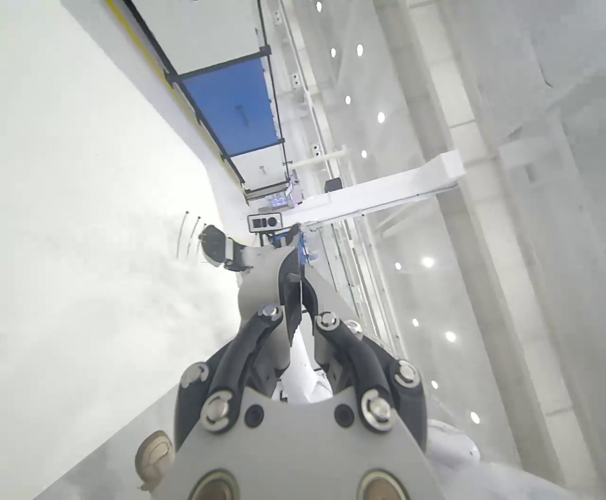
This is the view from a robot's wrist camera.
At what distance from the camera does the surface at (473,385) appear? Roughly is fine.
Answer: 3.3 m
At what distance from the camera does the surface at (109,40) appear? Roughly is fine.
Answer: 1.0 m
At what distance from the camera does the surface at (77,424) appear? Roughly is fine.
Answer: 0.2 m
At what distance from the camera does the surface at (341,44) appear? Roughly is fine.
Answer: 3.8 m
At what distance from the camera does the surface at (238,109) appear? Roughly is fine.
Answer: 1.8 m
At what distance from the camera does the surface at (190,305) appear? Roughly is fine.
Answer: 0.4 m
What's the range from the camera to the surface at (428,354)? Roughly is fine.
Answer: 3.9 m
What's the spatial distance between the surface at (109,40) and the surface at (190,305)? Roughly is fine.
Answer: 1.5 m
